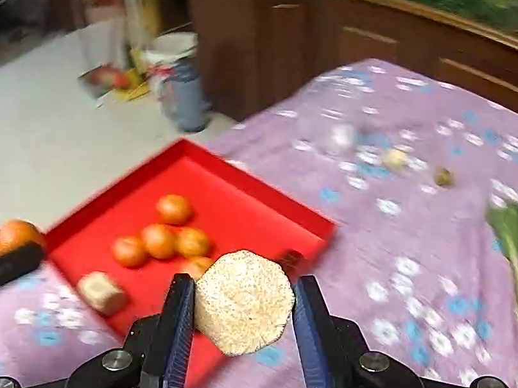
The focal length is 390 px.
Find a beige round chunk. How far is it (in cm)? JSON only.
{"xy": [244, 297], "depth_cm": 11.0}
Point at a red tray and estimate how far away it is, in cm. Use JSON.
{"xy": [240, 210], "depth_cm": 46.1}
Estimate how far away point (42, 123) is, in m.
2.145
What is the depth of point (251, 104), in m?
1.826
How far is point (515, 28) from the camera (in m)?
1.015
